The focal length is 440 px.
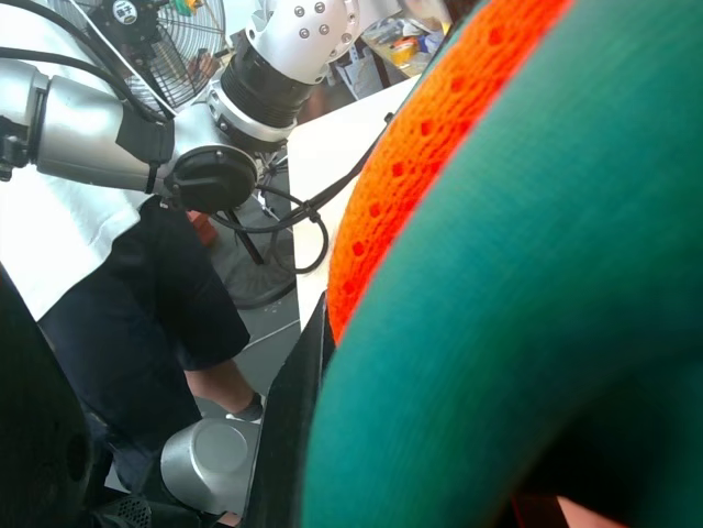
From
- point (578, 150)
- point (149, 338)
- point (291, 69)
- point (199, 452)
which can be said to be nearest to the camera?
point (578, 150)

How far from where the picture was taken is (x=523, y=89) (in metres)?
0.047

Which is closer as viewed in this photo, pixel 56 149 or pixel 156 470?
pixel 56 149

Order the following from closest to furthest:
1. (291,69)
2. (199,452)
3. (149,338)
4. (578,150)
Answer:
(578,150)
(291,69)
(199,452)
(149,338)

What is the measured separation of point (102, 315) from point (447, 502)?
61.7cm

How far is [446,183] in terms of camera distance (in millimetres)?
51

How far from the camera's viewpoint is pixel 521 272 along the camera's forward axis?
0.050 metres

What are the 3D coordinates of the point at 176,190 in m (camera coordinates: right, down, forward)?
(-0.115, -0.049, 0.294)

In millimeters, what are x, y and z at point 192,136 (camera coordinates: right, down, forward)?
(-101, -84, 286)

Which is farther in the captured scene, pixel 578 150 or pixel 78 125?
pixel 78 125

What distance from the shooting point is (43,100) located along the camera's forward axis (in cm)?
25.2

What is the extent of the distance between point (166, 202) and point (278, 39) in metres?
0.136

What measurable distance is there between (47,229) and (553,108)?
595mm

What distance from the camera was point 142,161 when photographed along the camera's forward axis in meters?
0.281

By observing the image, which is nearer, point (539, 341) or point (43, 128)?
point (539, 341)

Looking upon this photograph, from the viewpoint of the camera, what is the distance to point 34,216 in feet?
1.626

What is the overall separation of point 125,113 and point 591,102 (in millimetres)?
295

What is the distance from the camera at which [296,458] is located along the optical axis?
0.058 metres

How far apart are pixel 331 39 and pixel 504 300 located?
0.234 m

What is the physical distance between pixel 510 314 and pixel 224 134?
0.273 meters

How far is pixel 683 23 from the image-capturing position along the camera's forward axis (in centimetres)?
4.3

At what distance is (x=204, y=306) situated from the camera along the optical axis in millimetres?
796

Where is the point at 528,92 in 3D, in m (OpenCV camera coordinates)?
(0.020, -0.019, 0.047)
